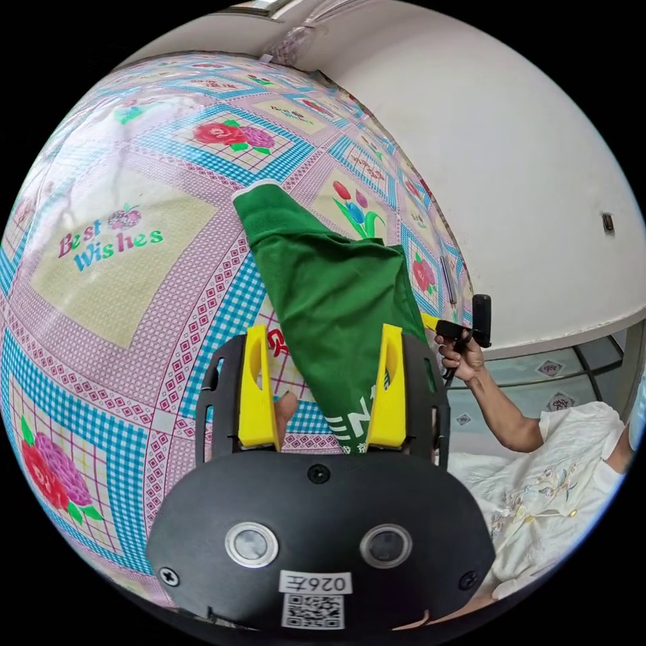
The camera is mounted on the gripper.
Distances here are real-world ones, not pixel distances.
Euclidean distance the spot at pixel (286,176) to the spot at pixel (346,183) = 19.9 cm
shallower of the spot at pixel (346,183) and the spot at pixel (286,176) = the spot at pixel (286,176)
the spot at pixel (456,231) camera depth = 95.8 cm
